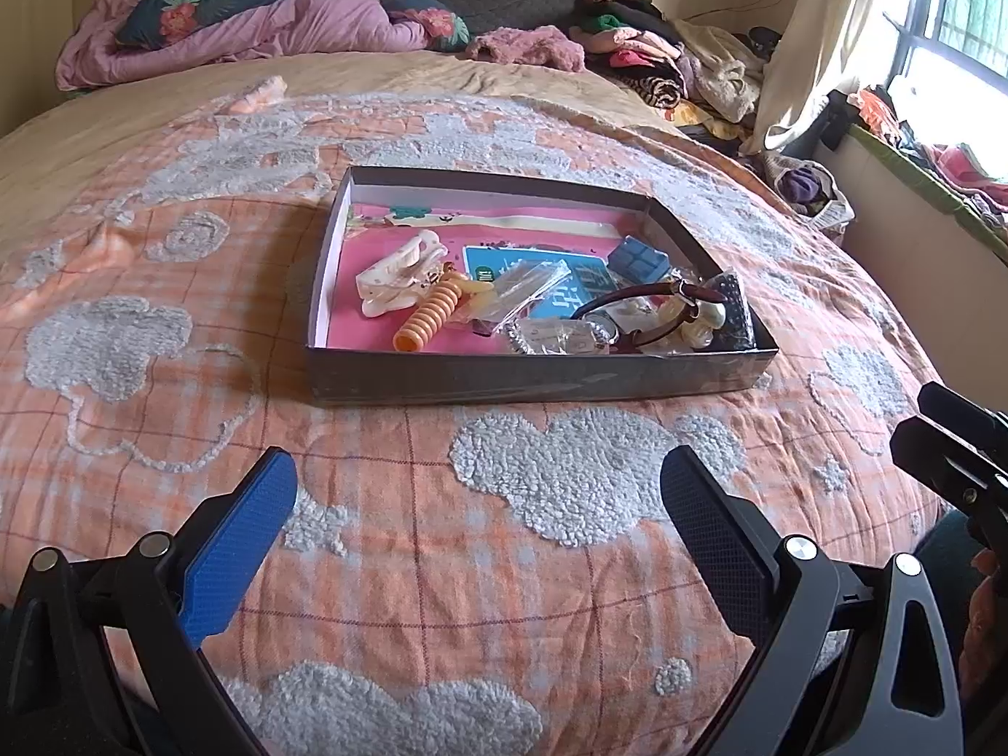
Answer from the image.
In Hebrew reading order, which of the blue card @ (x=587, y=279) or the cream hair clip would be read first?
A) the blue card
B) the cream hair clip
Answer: A
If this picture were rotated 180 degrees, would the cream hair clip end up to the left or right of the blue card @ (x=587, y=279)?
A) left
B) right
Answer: B
